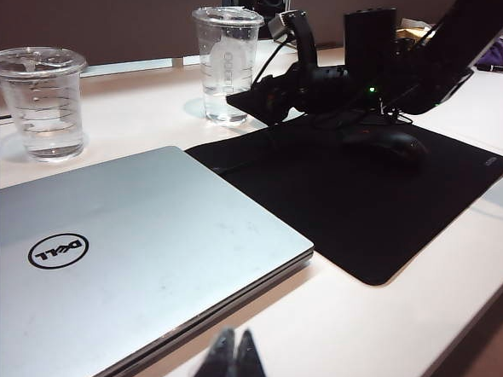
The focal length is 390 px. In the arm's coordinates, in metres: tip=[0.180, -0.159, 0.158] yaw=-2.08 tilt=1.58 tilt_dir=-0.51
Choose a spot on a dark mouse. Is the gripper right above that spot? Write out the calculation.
Dark mouse: at (388, 144)
Where the gripper would land: below the image
Offset right in the image ≈ 0.156 m
Offset up in the image ≈ 0.398 m
Image right, in the arm's axes = (cos(yaw), sin(yaw)) = (cos(-2.08), sin(-2.08)) = (-0.487, -0.873)
Image up, in the arm's axes = (-sin(yaw), cos(yaw)) = (0.873, -0.487)
Move = offset right × image right + offset up × image up = 0.156 × (-0.487, -0.873) + 0.398 × (0.873, -0.487) = (0.271, -0.330) m
New position = tip + move = (0.180, -0.159) + (0.271, -0.330) = (0.451, -0.489) m
Distance to move = √(0.271² + (-0.330)²) = 0.427 m
Lined up (within 0.02 m)? 0.427 ≥ 0.02, so no
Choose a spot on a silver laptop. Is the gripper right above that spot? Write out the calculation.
Silver laptop: at (124, 253)
Where the gripper would land: below the image
Offset right in the image ≈ -0.101 m
Offset up in the image ≈ 0.168 m
Image right, in the arm's axes = (cos(yaw), sin(yaw)) = (cos(-2.08), sin(-2.08)) = (-0.487, -0.873)
Image up, in the arm's axes = (-sin(yaw), cos(yaw)) = (0.873, -0.487)
Move = offset right × image right + offset up × image up = -0.101 × (-0.487, -0.873) + 0.168 × (0.873, -0.487) = (0.196, 0.006) m
New position = tip + move = (0.180, -0.159) + (0.196, 0.006) = (0.376, -0.153) m
Distance to move = √(0.196² + 0.006²) = 0.196 m
Lined up (within 0.02 m)? 0.196 ≥ 0.02, so no
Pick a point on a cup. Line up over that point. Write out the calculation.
Cup: at (37, 78)
Where the gripper would land: below the image
Offset right in the image ≈ -0.228 m
Offset up in the image ≈ 0.324 m
Image right, in the arm's axes = (cos(yaw), sin(yaw)) = (cos(-2.08), sin(-2.08)) = (-0.487, -0.873)
Image up, in the arm's axes = (-sin(yaw), cos(yaw)) = (0.873, -0.487)
Move = offset right × image right + offset up × image up = -0.228 × (-0.487, -0.873) + 0.324 × (0.873, -0.487) = (0.394, 0.041) m
New position = tip + move = (0.180, -0.159) + (0.394, 0.041) = (0.574, -0.118) m
Distance to move = √(0.394² + 0.041²) = 0.396 m
Lined up before moving (within 0.02 m)? 0.396 ≥ 0.02, so no
